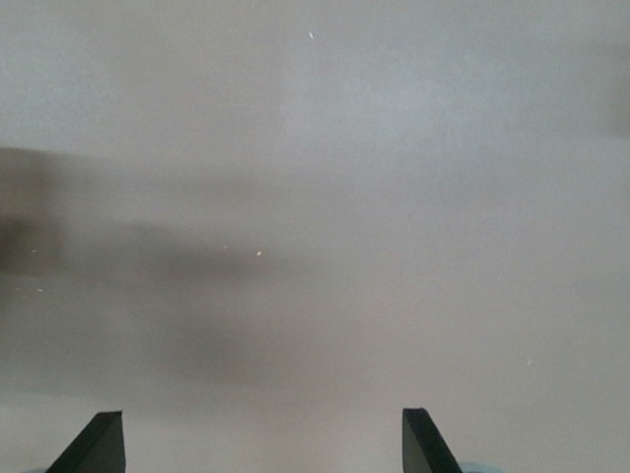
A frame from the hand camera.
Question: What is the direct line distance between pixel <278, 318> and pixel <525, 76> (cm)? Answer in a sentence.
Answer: The Euclidean distance from pixel <278, 318> to pixel <525, 76> measures 43.2 centimetres.

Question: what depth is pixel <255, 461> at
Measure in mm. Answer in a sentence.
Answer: The estimated depth of pixel <255, 461> from the camera is 694 millimetres.

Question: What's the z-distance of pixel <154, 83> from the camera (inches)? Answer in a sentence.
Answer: From where the picture was taken, pixel <154, 83> is about 23.0 inches away.

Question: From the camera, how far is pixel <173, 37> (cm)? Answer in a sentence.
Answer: Looking through the camera, pixel <173, 37> is about 57.2 centimetres away.

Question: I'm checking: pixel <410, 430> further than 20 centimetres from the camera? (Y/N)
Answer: N

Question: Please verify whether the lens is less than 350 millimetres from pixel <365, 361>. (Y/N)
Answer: N

